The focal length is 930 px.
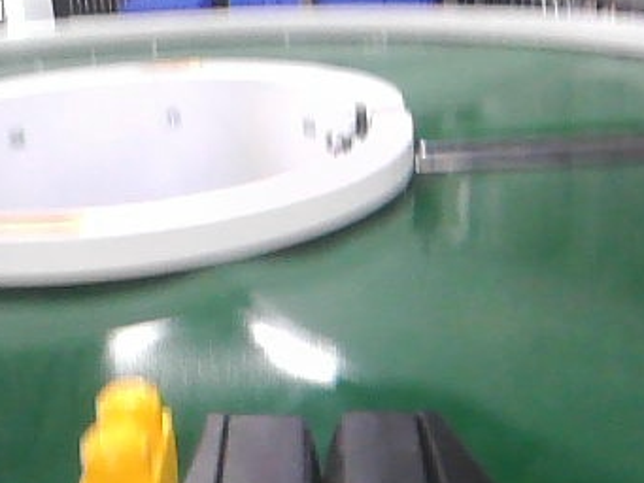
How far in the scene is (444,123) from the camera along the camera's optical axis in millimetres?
1042

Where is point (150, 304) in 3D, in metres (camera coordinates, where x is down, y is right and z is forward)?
(0.042, -0.113, 0.617)

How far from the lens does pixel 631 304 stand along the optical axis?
0.582m

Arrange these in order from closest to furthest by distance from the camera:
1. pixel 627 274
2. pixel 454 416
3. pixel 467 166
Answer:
pixel 454 416 → pixel 627 274 → pixel 467 166

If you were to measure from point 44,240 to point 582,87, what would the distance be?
0.771 metres

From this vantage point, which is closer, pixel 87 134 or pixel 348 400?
pixel 348 400

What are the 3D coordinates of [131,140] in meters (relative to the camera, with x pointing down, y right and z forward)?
(-0.133, -0.250, 1.224)

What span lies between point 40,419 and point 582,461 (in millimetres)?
272

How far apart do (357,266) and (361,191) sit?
103 mm

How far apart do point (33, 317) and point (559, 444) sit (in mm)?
344

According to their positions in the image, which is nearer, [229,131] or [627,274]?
[627,274]

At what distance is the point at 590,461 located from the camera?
431mm

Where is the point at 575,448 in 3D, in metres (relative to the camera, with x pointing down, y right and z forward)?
(0.098, 0.119, 0.441)

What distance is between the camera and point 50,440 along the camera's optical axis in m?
0.468

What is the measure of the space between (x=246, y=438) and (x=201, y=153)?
114.0 cm

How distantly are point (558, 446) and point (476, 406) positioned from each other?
4.9 cm

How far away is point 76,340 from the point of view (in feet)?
1.874

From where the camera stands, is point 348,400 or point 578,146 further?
point 578,146

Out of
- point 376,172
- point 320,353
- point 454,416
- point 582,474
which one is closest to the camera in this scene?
point 582,474

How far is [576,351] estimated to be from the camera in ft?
1.734

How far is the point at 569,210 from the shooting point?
0.753 m

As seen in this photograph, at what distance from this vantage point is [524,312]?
1.896ft

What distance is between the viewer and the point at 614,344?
533mm
